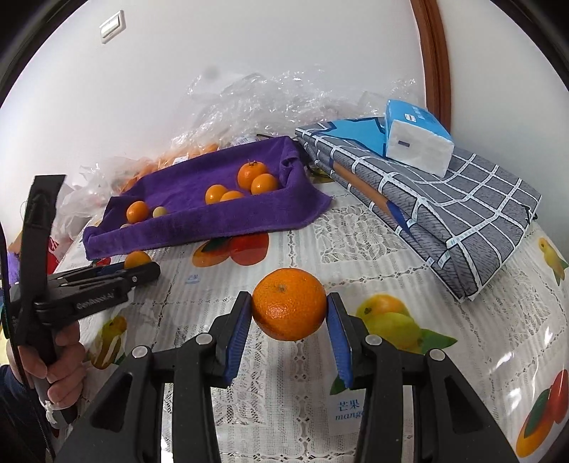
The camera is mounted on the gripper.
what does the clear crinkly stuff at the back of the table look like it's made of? thin clear plastic
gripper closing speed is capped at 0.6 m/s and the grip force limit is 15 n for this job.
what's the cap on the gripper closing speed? 0.6 m/s
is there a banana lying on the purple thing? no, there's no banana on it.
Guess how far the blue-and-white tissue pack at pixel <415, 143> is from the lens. 215 mm
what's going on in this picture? a black gripper is over a table with a fruit-printed cover, with oranges, a purple item, a folded checked cloth and a blue and white pack on it, while a hand holds a camera at the left.
